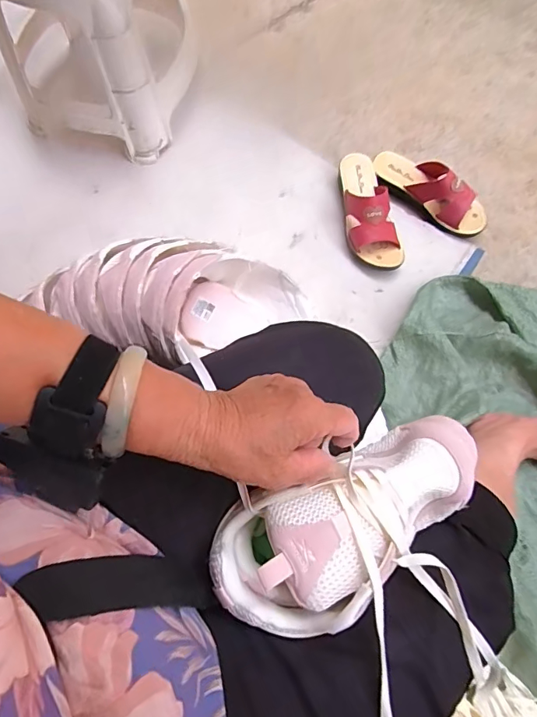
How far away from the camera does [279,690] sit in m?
0.318

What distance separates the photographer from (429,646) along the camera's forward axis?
338mm

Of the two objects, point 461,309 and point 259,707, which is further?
point 461,309

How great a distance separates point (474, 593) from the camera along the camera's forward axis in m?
0.359

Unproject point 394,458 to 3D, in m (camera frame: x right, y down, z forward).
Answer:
(0.101, 0.080, 0.367)

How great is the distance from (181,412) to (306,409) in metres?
0.076

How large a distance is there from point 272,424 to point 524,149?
90.8 cm

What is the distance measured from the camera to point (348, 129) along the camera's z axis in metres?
0.901

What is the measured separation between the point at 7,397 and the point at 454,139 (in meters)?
0.941

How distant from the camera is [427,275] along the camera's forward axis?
79.9cm

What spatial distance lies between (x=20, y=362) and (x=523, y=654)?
72.5cm

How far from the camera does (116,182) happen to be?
86.4 cm

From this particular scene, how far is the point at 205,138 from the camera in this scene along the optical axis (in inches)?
34.98

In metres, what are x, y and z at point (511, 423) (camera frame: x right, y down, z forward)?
(0.349, 0.093, 0.659)

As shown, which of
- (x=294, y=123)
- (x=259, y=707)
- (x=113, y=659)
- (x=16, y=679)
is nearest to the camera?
(x=16, y=679)

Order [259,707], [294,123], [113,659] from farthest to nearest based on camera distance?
[294,123] → [259,707] → [113,659]

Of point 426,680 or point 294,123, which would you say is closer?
point 426,680

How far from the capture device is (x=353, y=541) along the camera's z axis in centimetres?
32.5

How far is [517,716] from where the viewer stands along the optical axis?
22.99 inches

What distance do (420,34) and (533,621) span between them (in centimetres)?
110.7

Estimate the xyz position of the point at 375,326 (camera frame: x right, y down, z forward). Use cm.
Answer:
(18.0, -5.4, 76.9)

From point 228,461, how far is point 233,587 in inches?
4.55

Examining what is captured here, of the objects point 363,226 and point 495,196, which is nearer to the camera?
point 363,226
